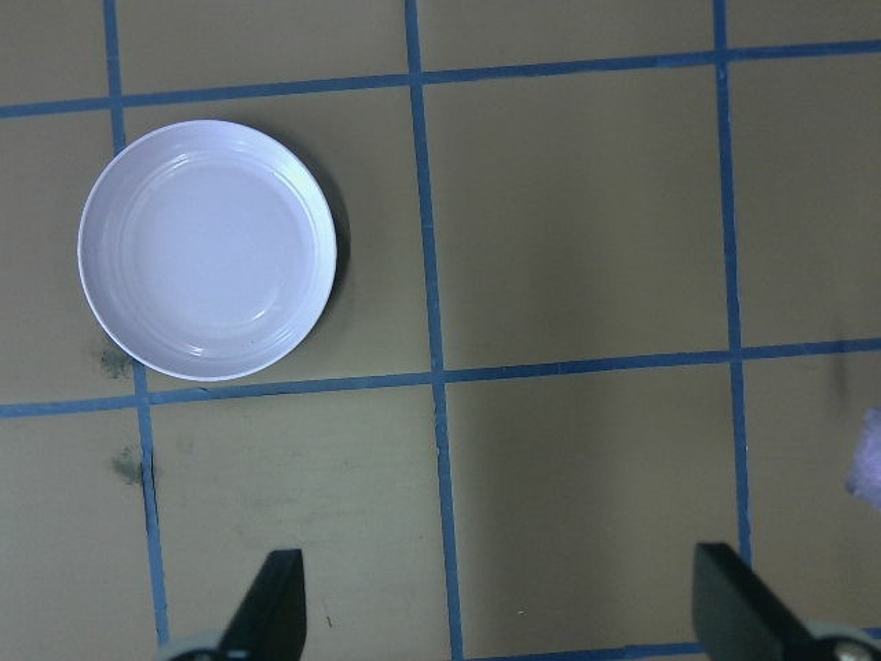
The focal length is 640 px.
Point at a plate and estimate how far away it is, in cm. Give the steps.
Pixel: (207, 247)
Endpoints: (206, 120), (206, 380)
Size in pixels = 380 − 120 = 260 px
Physical size ≈ 20.0 cm
Distance = focal length × physical size / size in pixels = 640 × 20.0 / 260 = 49.2 cm
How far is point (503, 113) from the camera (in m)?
0.507
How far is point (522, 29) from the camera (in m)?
0.505
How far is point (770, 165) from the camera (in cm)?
50.7
